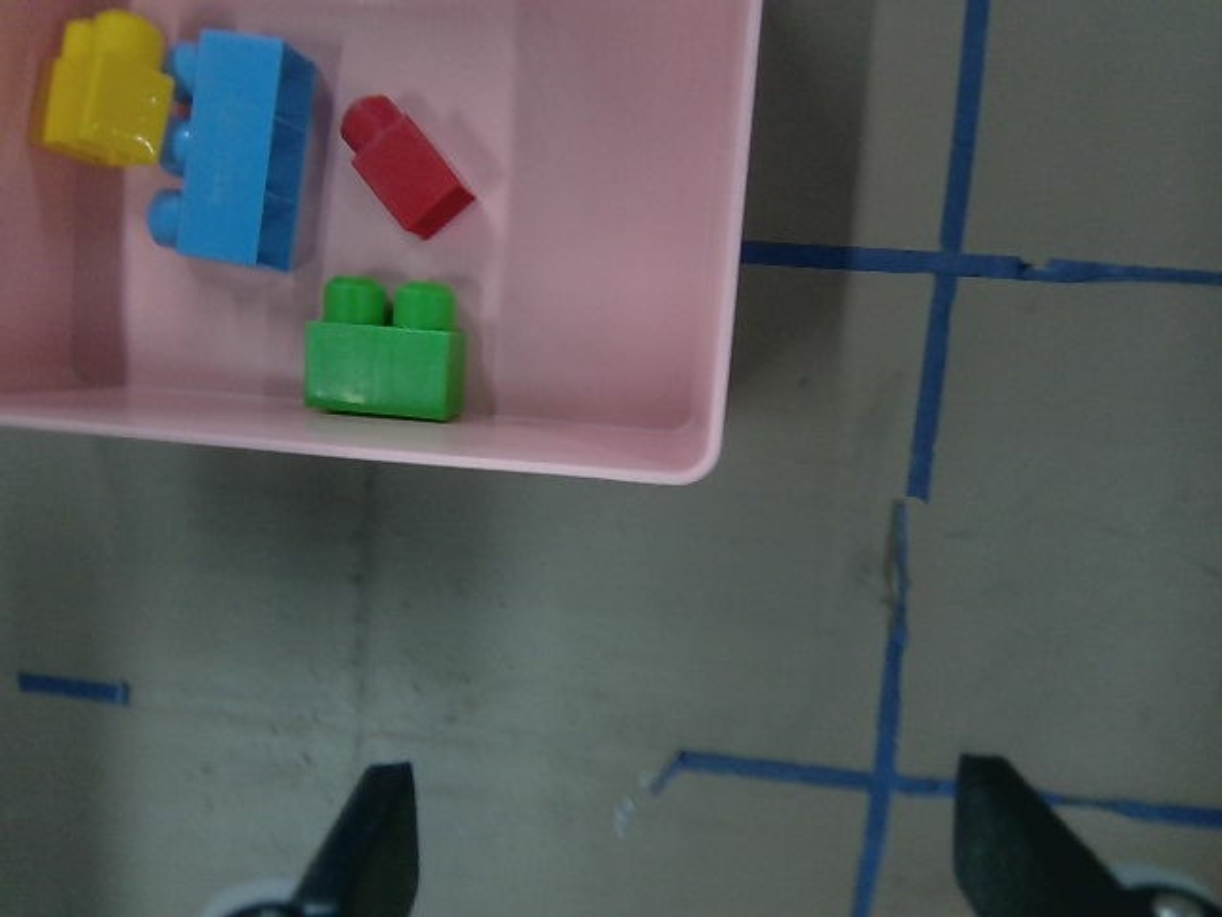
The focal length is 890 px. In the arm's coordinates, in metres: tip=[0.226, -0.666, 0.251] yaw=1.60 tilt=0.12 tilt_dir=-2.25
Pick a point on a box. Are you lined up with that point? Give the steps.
Box: at (592, 119)
Spot straight below the gripper: (693, 564)
Gap right in the picture ≈ -0.040 m
Gap up in the picture ≈ 0.200 m
Picture right, in the arm's axes = (cos(yaw), sin(yaw)) = (cos(1.60), sin(1.60)) = (-0.029, 1.000)
Picture up, in the arm's axes = (-sin(yaw), cos(yaw)) = (-1.000, -0.029)
Move = gap right · picture right + gap up · picture up = -0.040 · (-0.029, 1.000) + 0.200 · (-1.000, -0.029) = (-0.199, -0.046) m
New position = tip + move = (0.226, -0.666) + (-0.199, -0.046) = (0.027, -0.712) m
Distance to move = √((-0.199)² + (-0.046)²) = 0.204 m
Lined up (within 0.02 m)? 0.204 ≥ 0.02, so no
